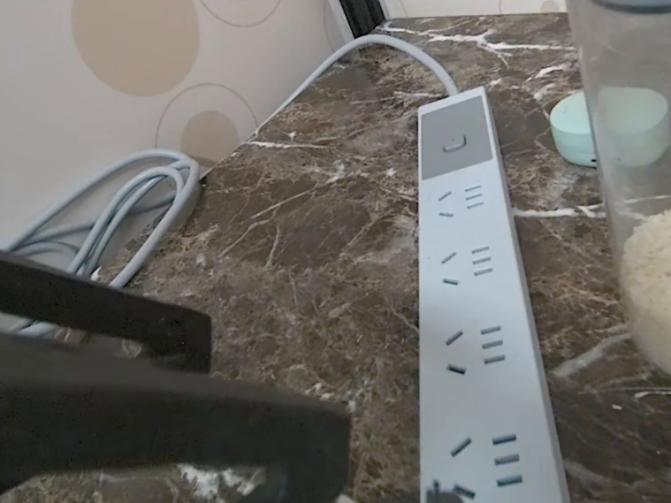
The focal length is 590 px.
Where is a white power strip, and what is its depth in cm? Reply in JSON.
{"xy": [485, 415], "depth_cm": 19.7}
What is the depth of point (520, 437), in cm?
18.7
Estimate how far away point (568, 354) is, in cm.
24.1
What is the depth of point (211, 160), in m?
0.56
